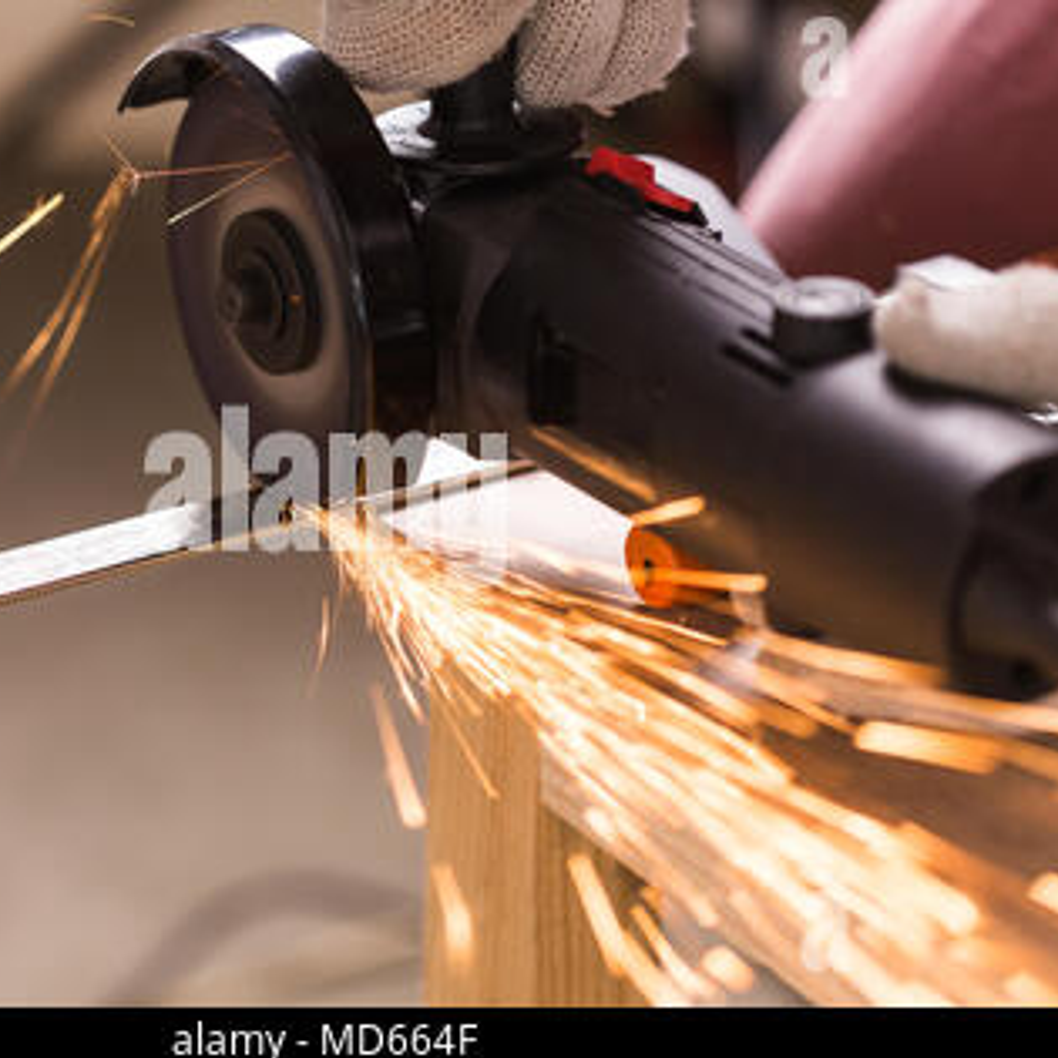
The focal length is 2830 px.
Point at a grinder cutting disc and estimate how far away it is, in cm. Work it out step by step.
Location: (290, 240)
Edge pixels: (226, 31), (324, 488)
Size in the image = sqrt((324 - 226)^2 + (488 - 31)^2) = 467 px
Real size: about 12.5 cm
Depth = focal length * real size / size in the image = 2830 * 12.5 / 467 = 75.7 cm
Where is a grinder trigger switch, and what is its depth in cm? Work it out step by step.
Location: (639, 183)
Edge pixels: (592, 156), (703, 223)
Size in the image = sqrt((703 - 592)^2 + (223 - 156)^2) = 130 px
Real size: about 3.4 cm
Depth = focal length * real size / size in the image = 2830 * 3.4 / 130 = 74.0 cm
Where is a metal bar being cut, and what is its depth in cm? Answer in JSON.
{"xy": [41, 569], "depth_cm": 76.5}
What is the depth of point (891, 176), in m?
1.124
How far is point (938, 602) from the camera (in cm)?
62.3
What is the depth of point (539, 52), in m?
0.765
